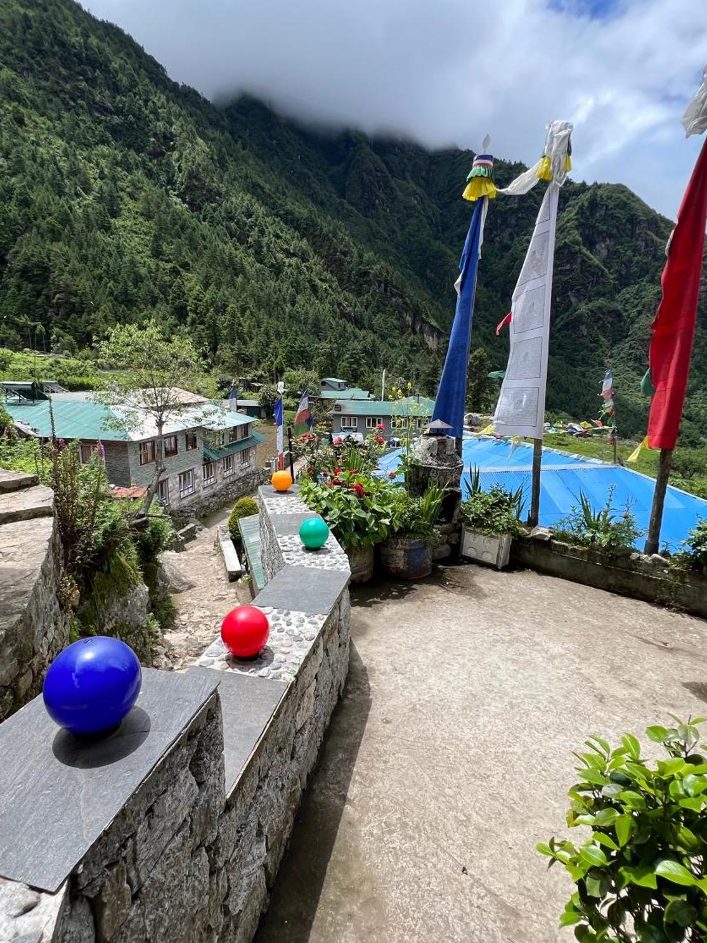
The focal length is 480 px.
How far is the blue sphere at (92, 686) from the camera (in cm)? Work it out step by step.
Edges: (91, 636), (91, 736)
Actual size ≈ 29.6 cm
Apparent size = 736 - 636 = 100 px
Depth = focal length * actual size / apparent size = 480 * 29.6 / 100 = 142.1 cm
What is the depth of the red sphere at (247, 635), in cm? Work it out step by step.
Edges: (244, 605), (244, 660)
Actual size ≈ 33.8 cm
Apparent size = 660 - 605 = 55 px
Depth = focal length * actual size / apparent size = 480 * 33.8 / 55 = 295.0 cm
